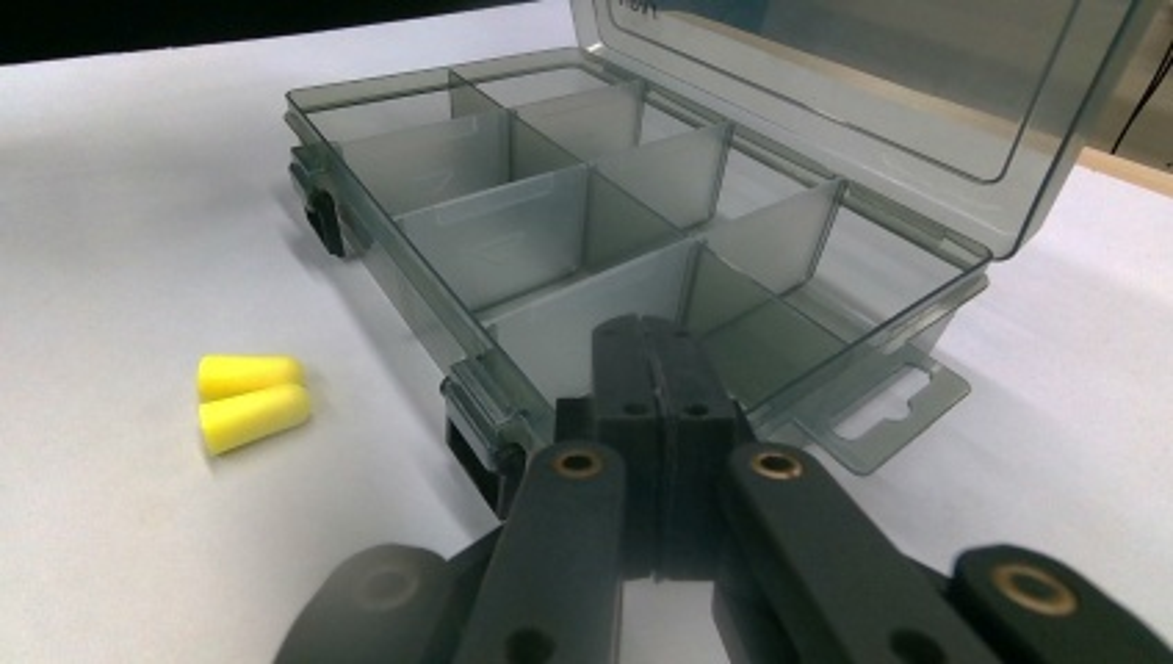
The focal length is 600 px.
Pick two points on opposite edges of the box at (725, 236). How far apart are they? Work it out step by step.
Physical size ≈ 20.4 cm
Edge pixels: (322, 236), (1027, 236)
Apparent size = 1027 − 322 = 705 px
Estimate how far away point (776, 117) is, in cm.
19.7
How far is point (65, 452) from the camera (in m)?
0.144
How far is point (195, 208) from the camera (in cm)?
22.9
